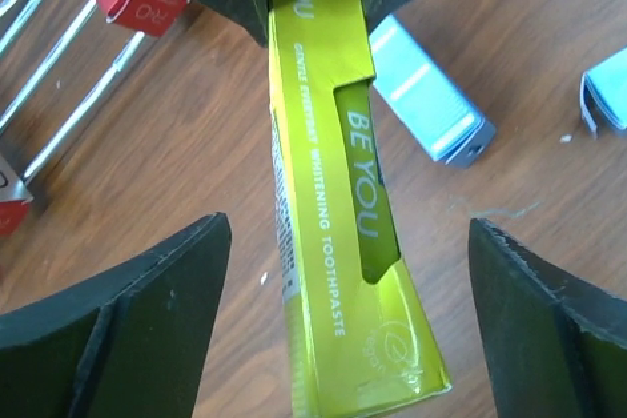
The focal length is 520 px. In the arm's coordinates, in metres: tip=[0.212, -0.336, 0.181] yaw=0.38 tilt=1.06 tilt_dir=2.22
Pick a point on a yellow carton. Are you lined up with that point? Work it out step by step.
Yellow carton: at (365, 358)
Where the gripper would land if lowered vertically: (347, 228)
Error right in the image ≈ 0.014 m
Error up in the image ≈ -0.030 m
Image right, in the arm's axes = (cos(yaw), sin(yaw)) = (cos(0.38), sin(0.38)) = (0.929, 0.371)
Image up, in the arm's axes = (-sin(yaw), cos(yaw)) = (-0.371, 0.929)
Move = error right · image right + error up · image up = 0.014 · (0.929, 0.371) + (-0.030) · (-0.371, 0.929) = (0.024, -0.023) m
Target = tip + move = (0.212, -0.336) + (0.024, -0.023) = (0.236, -0.359) m
Distance to move = √(0.024² + (-0.023)²) = 0.033 m
Lined up (within 0.02 m)? 0.033 ≥ 0.02, so no
